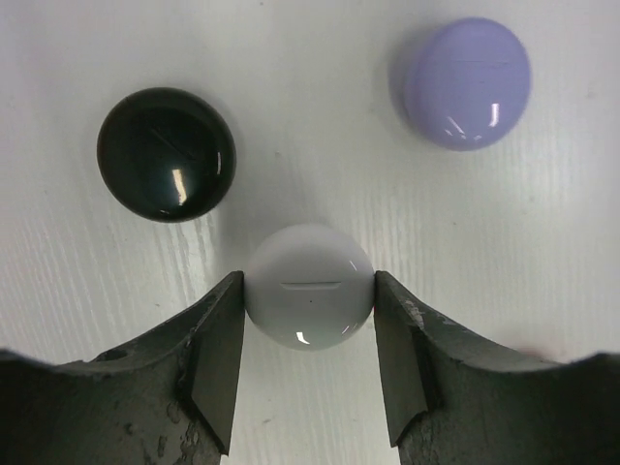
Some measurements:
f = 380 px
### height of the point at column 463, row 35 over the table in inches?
0.7

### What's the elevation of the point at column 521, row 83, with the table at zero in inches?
0.7

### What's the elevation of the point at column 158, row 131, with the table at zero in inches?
0.7

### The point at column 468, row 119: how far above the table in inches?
0.7

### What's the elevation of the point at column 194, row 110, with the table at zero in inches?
0.6

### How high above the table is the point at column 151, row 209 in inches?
0.6

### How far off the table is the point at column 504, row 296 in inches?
0.0

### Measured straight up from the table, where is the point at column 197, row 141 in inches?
0.7

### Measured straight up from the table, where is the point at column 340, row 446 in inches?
0.0

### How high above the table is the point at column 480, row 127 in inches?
0.7

